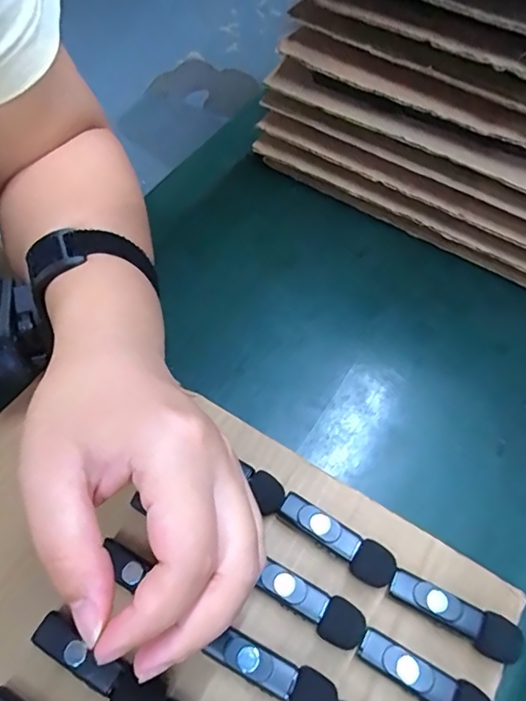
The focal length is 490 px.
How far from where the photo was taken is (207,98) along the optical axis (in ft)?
5.411

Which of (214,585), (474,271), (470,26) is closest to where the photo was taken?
(214,585)

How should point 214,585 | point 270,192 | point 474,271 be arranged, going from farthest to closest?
point 270,192, point 474,271, point 214,585

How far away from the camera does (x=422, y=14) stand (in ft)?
0.912

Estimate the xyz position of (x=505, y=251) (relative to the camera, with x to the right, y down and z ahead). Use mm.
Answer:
(169, -69, 337)

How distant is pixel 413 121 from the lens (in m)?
0.319

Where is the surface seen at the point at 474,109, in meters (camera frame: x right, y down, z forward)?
(0.128, -0.145, 0.294)

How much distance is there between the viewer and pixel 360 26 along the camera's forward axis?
303mm

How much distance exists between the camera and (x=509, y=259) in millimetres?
339

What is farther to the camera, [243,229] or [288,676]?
[243,229]

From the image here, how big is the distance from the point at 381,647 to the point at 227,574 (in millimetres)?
108

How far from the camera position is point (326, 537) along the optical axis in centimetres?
24.5

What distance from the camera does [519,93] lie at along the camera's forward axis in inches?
10.85

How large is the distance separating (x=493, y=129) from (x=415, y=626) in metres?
0.286

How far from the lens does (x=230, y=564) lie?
16.8cm

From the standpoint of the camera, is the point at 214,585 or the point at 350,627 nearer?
the point at 214,585

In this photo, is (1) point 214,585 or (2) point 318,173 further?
(2) point 318,173

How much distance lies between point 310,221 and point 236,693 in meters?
0.304

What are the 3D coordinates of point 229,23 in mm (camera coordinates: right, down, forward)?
(-122, -1232, 1889)

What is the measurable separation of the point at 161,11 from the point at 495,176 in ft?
7.201

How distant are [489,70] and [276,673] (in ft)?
1.089

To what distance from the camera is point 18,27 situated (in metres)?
0.245

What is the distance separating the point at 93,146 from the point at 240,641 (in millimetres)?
298
